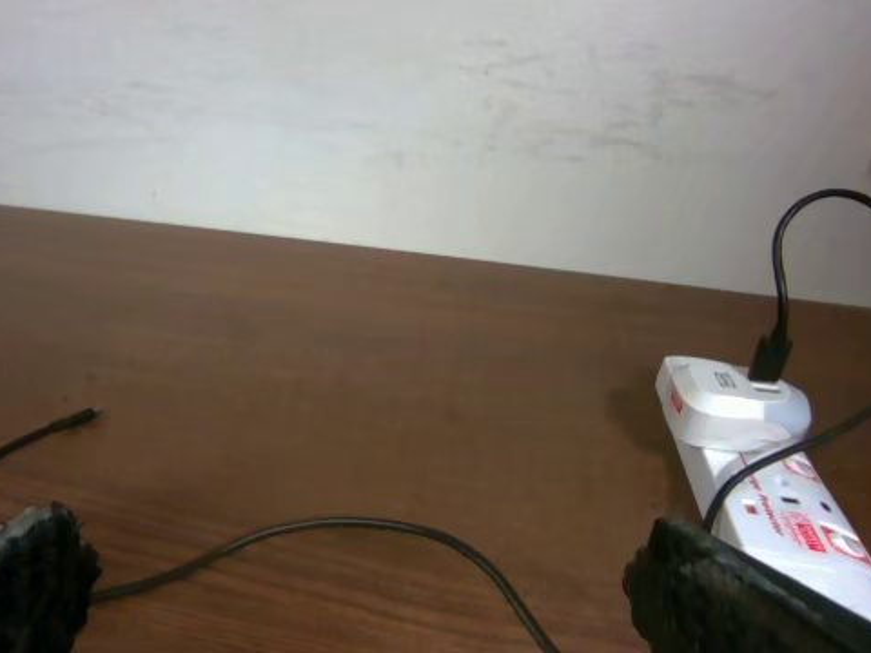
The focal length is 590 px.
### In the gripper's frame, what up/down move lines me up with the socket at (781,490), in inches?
The TCP, moving up or down in the tool frame to center on the socket at (781,490), needs to go 5.4 inches down.

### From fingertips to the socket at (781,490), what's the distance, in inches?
The fingertips are 12.2 inches from the socket at (781,490).

